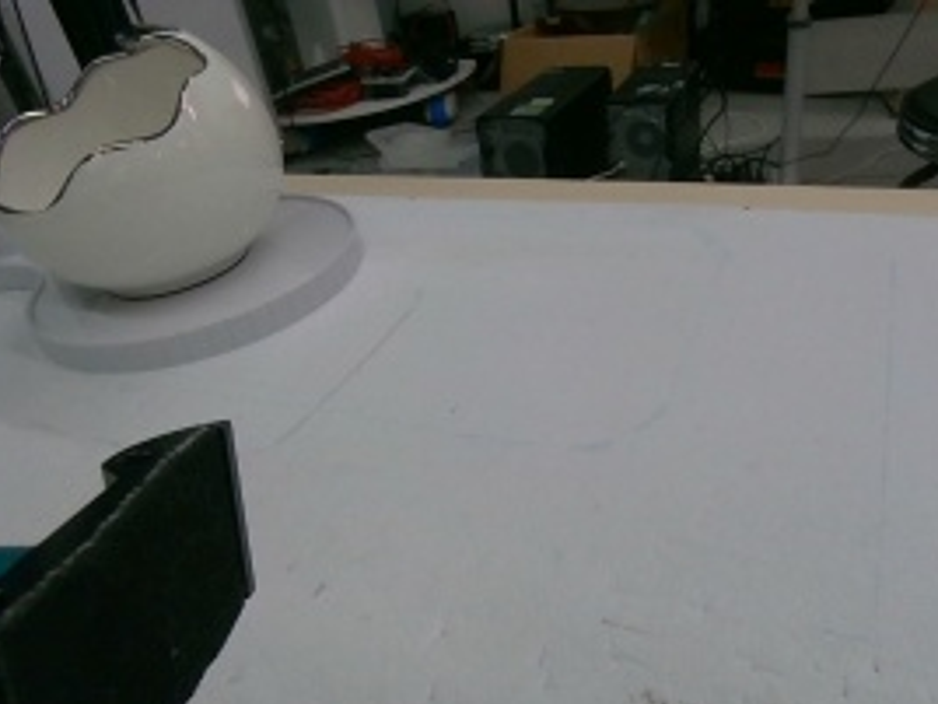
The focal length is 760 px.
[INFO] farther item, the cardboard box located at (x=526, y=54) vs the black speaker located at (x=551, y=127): the cardboard box
